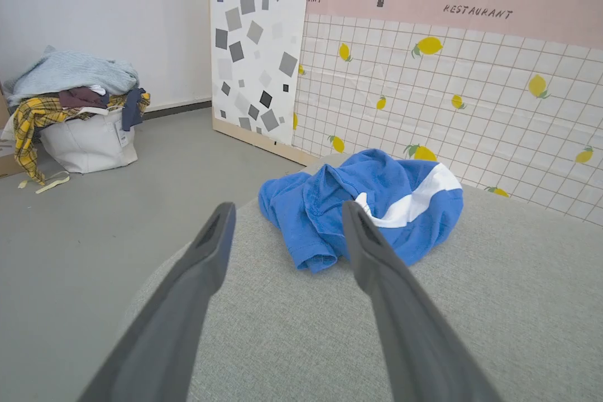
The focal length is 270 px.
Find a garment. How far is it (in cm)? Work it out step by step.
Location: (329, 206)
Edge pixels: (264, 217), (463, 201)
Span in the image = √((463 − 264)² + (217 − 201)²) = 200 px
Real span ≈ 23.7 cm
Depth = focal length × real span / span in the image = 270 × 23.7 / 200 = 32.0 cm
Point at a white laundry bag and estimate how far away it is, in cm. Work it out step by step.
Location: (84, 139)
Edge pixels: (48, 153), (134, 135)
Span in the image = √((134 − 48)² + (153 − 135)²) = 88 px
Real span ≈ 34.1 cm
Depth = focal length × real span / span in the image = 270 × 34.1 / 88 = 104.6 cm
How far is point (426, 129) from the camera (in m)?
0.92
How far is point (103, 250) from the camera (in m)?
0.80
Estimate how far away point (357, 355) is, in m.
0.21
